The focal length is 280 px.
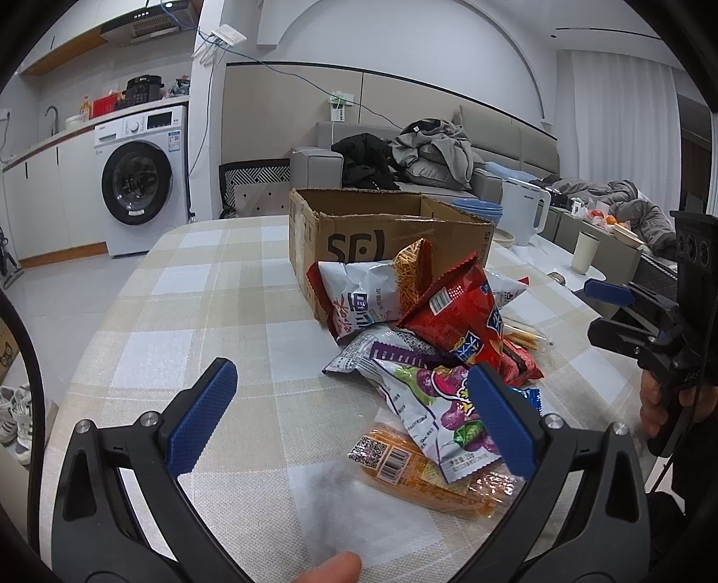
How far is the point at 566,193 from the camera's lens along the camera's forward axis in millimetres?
2005

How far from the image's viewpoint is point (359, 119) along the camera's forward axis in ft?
7.610

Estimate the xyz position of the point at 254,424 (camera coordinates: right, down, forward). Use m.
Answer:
(-0.079, 0.112, 0.190)

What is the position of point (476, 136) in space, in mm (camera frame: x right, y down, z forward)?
(1483, -1772, 2747)

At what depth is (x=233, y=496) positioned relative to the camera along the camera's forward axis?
0.132m

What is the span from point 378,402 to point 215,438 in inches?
5.50

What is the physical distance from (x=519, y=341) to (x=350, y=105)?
263.3 centimetres

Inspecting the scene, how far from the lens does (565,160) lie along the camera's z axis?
323.4cm

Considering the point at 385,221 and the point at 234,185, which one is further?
the point at 234,185

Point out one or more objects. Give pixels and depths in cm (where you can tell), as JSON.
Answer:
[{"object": "white washing machine", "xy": [141, 179], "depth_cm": 137.3}, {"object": "pale tiled floor", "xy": [76, 287]}, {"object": "curved arch", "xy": [448, 40]}, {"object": "grey sofa", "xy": [502, 148], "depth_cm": 293.0}]

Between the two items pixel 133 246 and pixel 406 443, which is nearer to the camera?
pixel 406 443

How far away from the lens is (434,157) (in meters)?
2.192

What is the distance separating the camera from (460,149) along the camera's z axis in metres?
2.157

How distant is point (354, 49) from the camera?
1.955 metres

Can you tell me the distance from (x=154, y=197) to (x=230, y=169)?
0.831 meters

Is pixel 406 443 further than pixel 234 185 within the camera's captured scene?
No

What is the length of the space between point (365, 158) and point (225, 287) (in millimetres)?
1693

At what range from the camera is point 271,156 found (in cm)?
221.0
